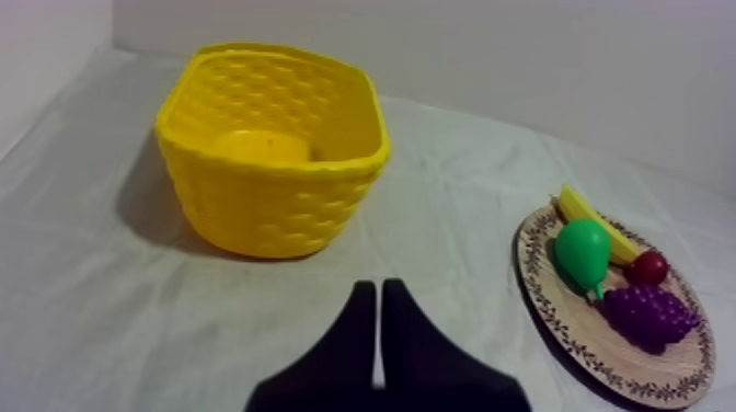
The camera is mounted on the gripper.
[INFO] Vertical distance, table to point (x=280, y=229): 0.05 metres
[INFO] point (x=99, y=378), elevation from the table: 0.00 metres
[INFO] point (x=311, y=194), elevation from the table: 0.09 metres
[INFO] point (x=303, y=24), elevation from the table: 0.09 metres
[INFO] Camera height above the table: 0.28 metres
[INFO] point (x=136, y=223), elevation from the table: 0.00 metres
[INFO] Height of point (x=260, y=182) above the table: 0.10 metres
